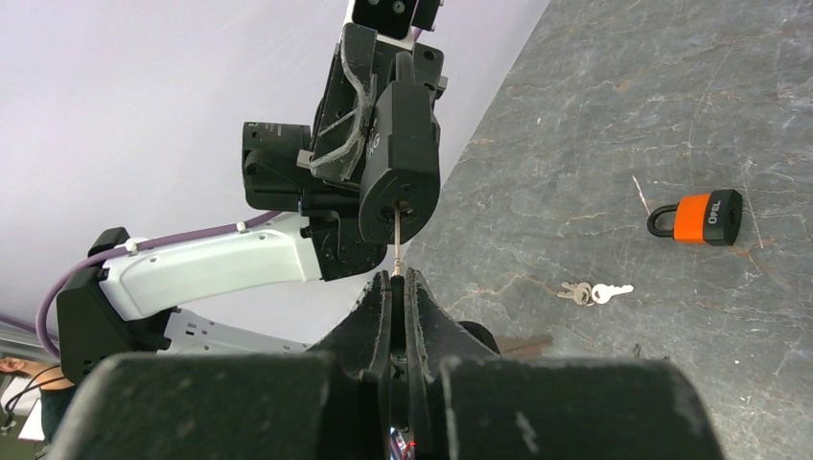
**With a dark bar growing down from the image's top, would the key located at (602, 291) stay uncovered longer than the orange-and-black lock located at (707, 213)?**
Yes

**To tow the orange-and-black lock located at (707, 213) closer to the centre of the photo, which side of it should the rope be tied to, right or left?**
Left

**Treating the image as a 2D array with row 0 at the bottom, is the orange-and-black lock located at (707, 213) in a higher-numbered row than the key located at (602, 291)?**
Yes

